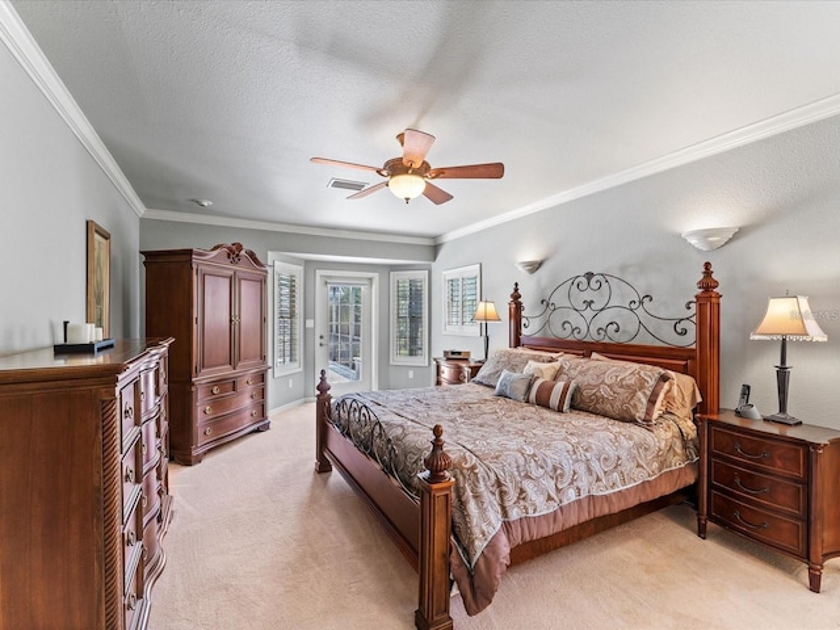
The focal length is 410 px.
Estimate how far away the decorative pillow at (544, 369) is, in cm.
347.9
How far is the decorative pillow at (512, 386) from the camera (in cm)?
344.3
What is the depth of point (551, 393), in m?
3.139
